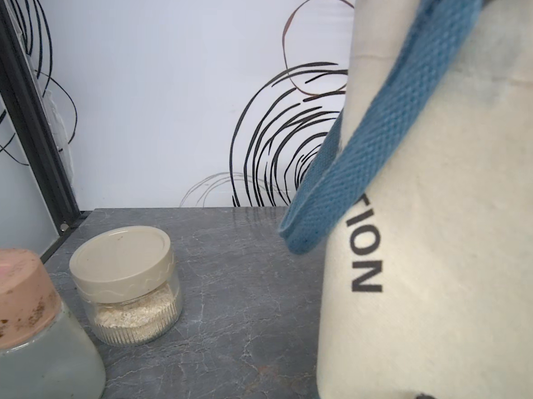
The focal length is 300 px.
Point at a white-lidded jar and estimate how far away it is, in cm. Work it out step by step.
Location: (122, 264)
Endpoints: (111, 230), (149, 341)
Size in the image = sqrt((149 - 111)**2 + (341 - 230)**2) = 117 px
True size ~ 10.0 cm
Distance = focal length * true size / size in the image = 300 * 10.0 / 117 = 25.6 cm
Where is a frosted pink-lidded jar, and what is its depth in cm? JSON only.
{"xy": [35, 358], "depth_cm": 17.9}
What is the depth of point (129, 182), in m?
0.498
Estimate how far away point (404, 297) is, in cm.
9.7
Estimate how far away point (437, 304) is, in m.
0.094
